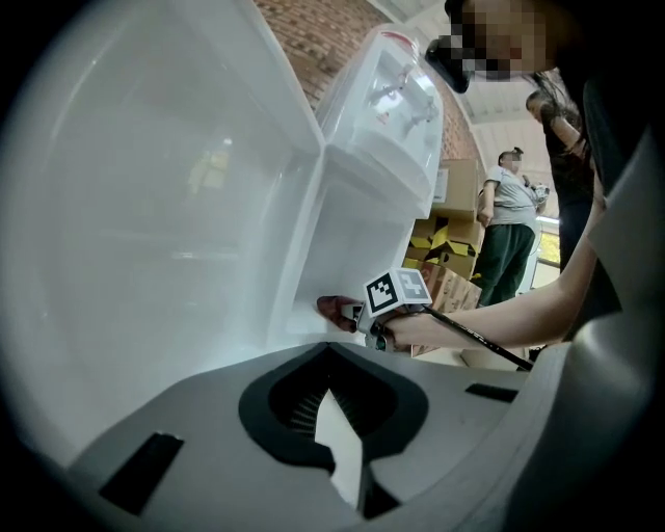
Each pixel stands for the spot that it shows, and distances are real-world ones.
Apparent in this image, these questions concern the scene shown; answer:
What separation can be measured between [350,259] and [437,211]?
0.440 meters

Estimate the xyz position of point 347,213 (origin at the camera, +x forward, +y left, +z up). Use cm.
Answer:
(40.2, -3.7, 13.3)

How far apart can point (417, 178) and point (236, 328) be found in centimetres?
39.0

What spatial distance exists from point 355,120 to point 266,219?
0.681ft

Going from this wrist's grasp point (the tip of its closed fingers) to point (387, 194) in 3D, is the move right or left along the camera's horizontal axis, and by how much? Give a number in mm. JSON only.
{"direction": "right", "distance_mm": 100}

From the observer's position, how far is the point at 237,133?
0.336 feet

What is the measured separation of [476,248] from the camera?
1.686 feet

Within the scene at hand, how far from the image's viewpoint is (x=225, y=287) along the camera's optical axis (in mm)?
161

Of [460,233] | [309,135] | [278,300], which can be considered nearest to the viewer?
[309,135]

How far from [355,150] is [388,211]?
17.2 cm

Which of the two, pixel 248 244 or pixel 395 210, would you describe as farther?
pixel 395 210

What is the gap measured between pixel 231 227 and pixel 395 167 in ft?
0.857

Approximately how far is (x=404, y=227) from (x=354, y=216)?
133 millimetres

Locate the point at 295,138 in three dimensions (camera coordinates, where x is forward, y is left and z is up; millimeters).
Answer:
(147, 43, 141)

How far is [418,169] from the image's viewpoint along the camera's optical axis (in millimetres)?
242

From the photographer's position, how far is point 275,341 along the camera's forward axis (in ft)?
0.766

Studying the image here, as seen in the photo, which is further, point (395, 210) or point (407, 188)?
point (395, 210)

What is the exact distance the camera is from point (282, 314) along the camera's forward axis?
22.2 centimetres

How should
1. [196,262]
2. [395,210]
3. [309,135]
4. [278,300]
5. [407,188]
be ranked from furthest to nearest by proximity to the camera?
[395,210] → [407,188] → [278,300] → [309,135] → [196,262]

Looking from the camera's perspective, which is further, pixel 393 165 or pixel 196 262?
pixel 393 165

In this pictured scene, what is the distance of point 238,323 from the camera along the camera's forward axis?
18.4 centimetres

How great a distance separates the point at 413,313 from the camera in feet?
0.727

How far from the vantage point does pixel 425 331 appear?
0.205 m

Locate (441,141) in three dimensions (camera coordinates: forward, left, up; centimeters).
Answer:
(32.4, -30.3, 34.5)

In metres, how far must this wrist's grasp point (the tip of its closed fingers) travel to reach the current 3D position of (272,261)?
0.133

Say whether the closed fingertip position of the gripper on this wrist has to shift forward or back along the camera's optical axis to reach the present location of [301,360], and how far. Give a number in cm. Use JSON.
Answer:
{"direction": "back", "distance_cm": 3.2}

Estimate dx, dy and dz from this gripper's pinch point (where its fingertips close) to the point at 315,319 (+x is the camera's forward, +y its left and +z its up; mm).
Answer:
(260, 53, -84)
